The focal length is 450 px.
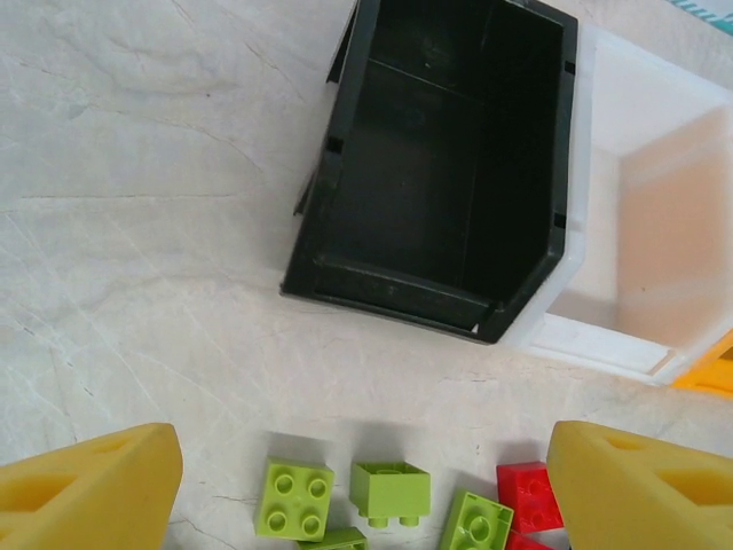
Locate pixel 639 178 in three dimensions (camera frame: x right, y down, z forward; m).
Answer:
(0.204, -0.072, 0.325)

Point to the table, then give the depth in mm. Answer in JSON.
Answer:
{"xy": [138, 172], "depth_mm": 236}

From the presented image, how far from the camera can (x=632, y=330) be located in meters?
0.287

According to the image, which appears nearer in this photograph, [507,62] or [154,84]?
[154,84]

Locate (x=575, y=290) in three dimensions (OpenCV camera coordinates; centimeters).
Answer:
(14.6, 1.0, 30.4)

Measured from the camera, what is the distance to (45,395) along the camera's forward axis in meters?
0.204

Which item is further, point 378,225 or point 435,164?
point 435,164

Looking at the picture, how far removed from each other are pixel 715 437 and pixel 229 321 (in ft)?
1.126

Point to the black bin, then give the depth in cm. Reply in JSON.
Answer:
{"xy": [447, 172], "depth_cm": 29.1}

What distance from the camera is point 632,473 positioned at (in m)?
0.067

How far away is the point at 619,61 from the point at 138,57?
0.270 meters

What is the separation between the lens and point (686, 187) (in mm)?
284

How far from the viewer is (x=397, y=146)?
0.284 meters

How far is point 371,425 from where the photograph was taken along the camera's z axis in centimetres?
24.6

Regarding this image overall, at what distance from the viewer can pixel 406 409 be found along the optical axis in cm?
25.3

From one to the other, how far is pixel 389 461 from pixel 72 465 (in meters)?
0.198

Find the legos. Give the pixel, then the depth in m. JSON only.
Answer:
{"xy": [298, 501], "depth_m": 0.208}

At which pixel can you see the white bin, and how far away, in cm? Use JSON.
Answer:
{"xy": [652, 207], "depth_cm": 30.5}

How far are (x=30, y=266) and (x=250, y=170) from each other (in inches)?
4.64

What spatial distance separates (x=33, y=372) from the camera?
0.204m

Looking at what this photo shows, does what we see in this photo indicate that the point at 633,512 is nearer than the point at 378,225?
Yes
